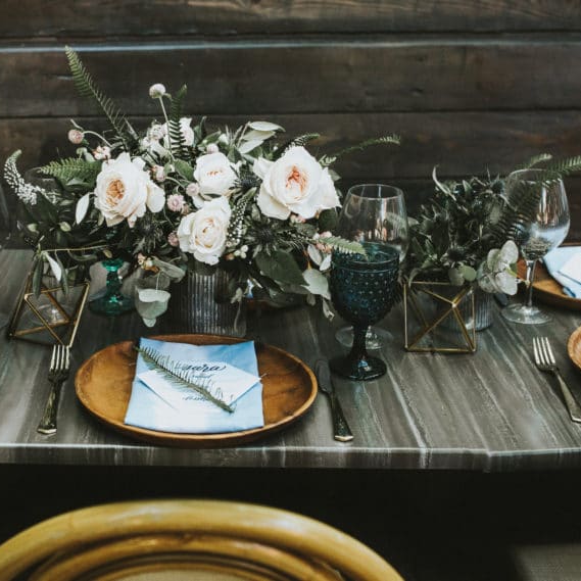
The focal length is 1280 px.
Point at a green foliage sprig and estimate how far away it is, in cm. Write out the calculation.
Pixel: (181, 376)
Edge pixels: (136, 347), (232, 409)
Size in the image = sqrt((232 - 136)**2 + (409 - 347)**2) = 114 px
Real size ~ 14.9 cm
Distance from the camera = focal length * real size / size in the image = 1280 * 14.9 / 114 = 167.3 cm
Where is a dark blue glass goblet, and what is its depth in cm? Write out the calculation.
Pixel: (364, 302)
Edge pixels: (355, 378), (371, 242)
Size in the image = sqrt((371 - 355)**2 + (378 - 242)**2) = 137 px
Real size ~ 17.5 cm
Distance from the camera = focal length * real size / size in the image = 1280 * 17.5 / 137 = 163.5 cm
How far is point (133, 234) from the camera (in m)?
1.712
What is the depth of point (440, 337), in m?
1.804
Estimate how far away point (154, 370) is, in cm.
166.8
